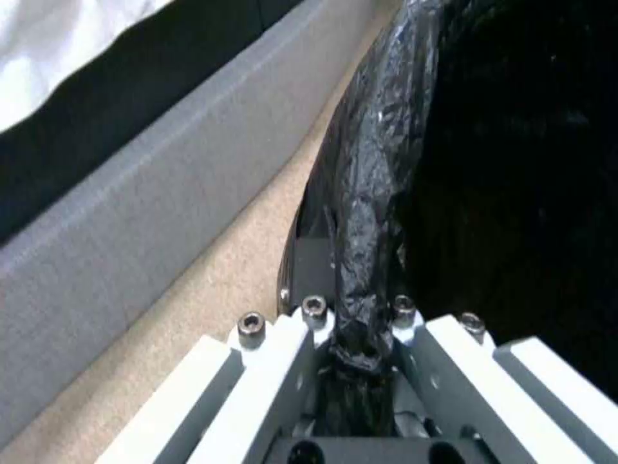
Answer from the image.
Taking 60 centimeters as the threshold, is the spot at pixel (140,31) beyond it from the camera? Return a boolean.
False

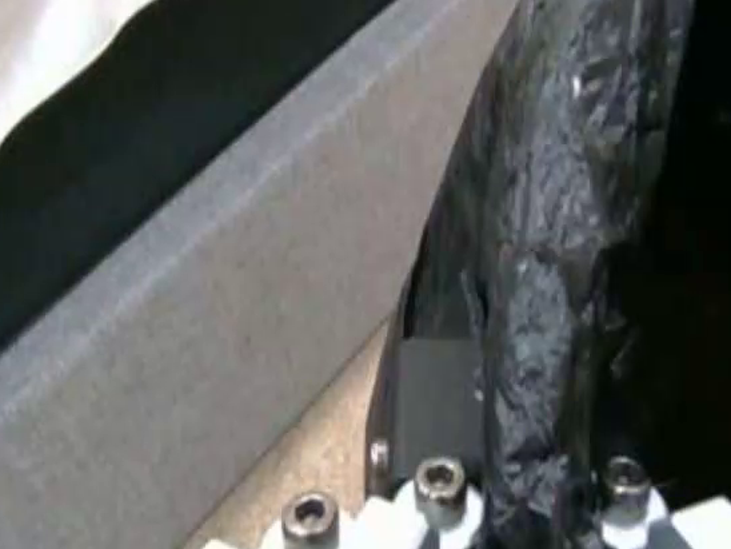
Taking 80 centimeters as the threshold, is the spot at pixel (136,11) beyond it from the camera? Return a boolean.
False

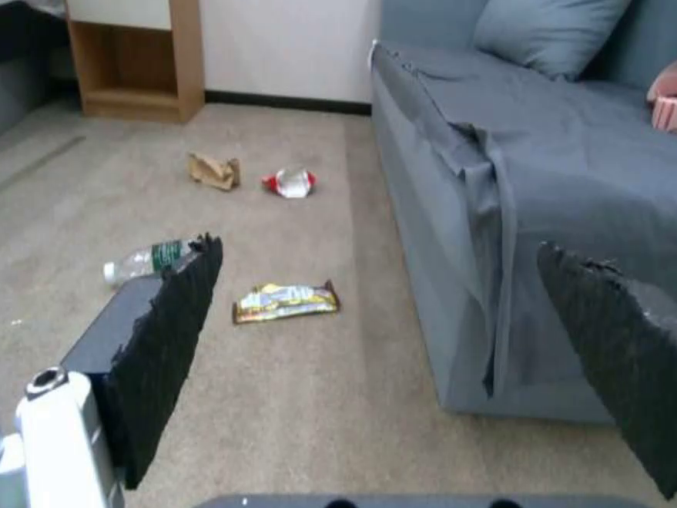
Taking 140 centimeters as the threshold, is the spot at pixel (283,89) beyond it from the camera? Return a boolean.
True

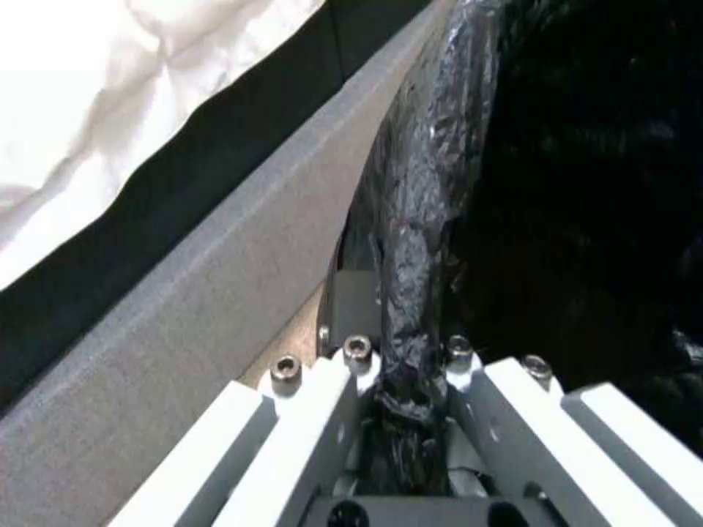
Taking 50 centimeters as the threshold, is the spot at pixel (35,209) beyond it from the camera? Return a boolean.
False

